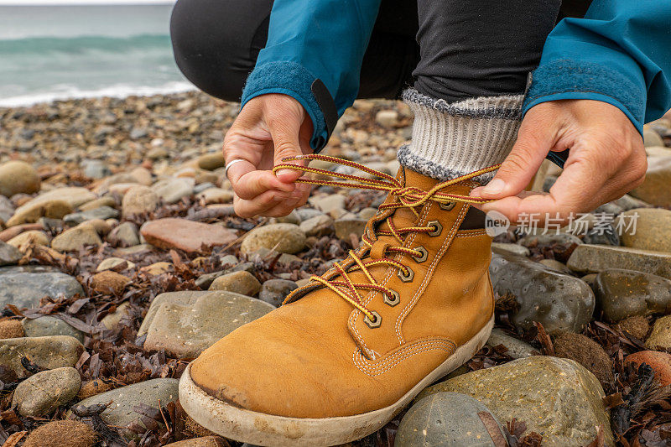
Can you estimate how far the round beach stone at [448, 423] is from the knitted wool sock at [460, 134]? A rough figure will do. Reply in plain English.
The knitted wool sock at [460, 134] and the round beach stone at [448, 423] are 246 millimeters apart.
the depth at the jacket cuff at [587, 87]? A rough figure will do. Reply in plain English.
The jacket cuff at [587, 87] appears at a camera distance of 501 millimeters.
